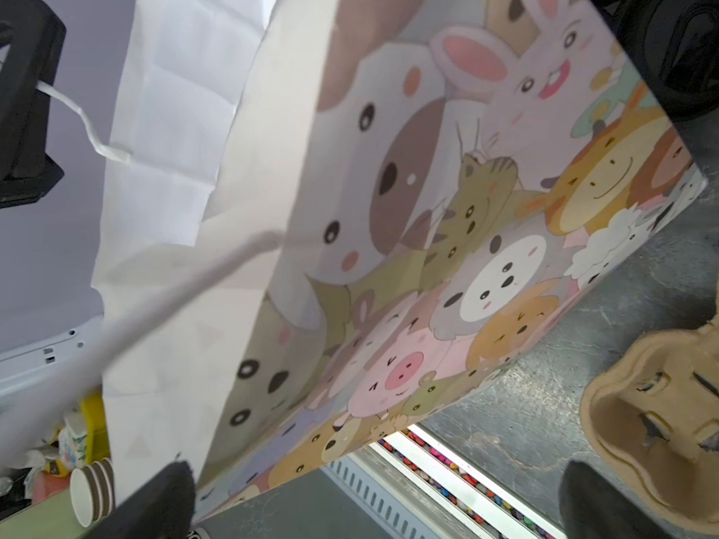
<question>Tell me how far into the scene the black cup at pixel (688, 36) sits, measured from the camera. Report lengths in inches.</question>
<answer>It's roughly 8.4 inches from the lens.</answer>
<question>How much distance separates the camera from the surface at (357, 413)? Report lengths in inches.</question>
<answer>6.8 inches or so.</answer>
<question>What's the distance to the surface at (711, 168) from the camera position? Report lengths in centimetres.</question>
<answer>The camera is 24.3 centimetres from the surface at (711, 168).</answer>
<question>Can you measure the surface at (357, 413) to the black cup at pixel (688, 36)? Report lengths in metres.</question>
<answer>About 0.271 metres, straight-line.</answer>
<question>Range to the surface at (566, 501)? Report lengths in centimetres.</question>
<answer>9.2 centimetres or so.</answer>
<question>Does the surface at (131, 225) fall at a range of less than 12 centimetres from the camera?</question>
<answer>Nope</answer>
